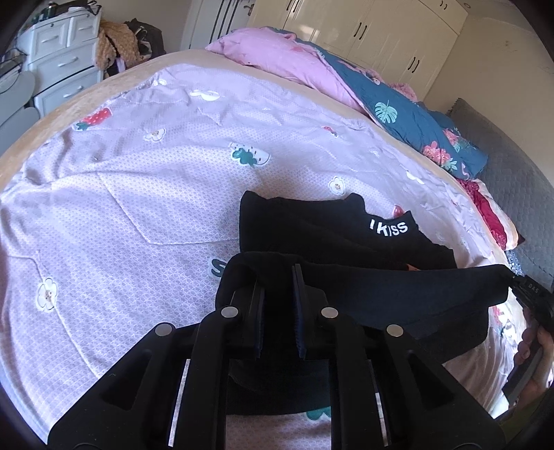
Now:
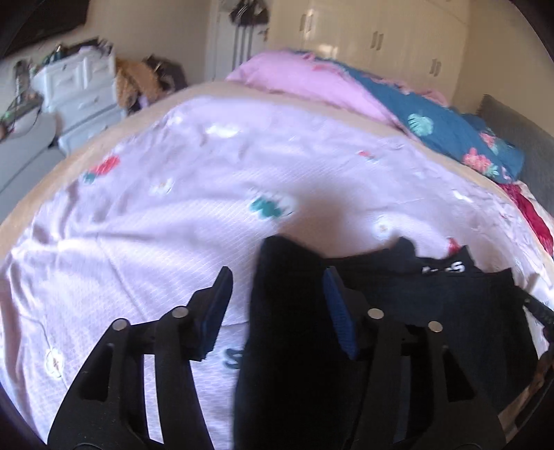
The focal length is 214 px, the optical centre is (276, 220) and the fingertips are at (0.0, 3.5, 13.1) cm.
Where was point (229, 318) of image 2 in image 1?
[215, 236]
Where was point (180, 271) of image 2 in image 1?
[174, 199]
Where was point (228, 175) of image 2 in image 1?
[211, 131]
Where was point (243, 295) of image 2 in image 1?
[226, 220]
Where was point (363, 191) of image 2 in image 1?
[324, 157]
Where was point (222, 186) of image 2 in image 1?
[207, 139]
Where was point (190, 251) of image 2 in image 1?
[182, 184]
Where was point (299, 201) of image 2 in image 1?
[270, 156]
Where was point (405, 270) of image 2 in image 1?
[354, 220]
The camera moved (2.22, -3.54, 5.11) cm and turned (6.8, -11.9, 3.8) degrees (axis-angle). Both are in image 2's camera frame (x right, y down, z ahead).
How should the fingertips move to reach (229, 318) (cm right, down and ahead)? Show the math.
Match in image 1: (215, 236)
Lens distortion: too large to triangulate
Depth: about 15.3 cm
Right of the camera: about -3.7 cm
Down from the camera: about 7.8 cm
Offset = (right, down, depth) - fingertips = (-3.7, 7.8, 15.3) - (0.0, 3.5, 13.1) = (-3.7, 4.3, 2.2) cm
Is that point where the fingertips would close? no
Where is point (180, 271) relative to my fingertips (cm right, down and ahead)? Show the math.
Match in image 1: (174, 199)
Lens distortion: small
Corrected for the turn = (174, 199) rotated by (-6.8, 11.9, -3.8) degrees = (224, 230)
Disparity in x = 224 - 180 = 44 px
Pixels from centre = 224 - 276 = -52 px
Depth = (focal length * move right - pixels from centre * move ahead) / disparity = (214 * 2.22 - (-52) * 5.11) / 44 = (475.08 - (-265.72)) / 44 = 740.8 / 44 = 16.8 cm
Right of the camera: about -8.4 cm
Down from the camera: about 4.4 cm
Offset = (right, down, depth) - fingertips = (-8.4, 4.4, 16.8) - (0.0, 3.5, 13.1) = (-8.4, 0.9, 3.7) cm
Is that point where the fingertips would close? no
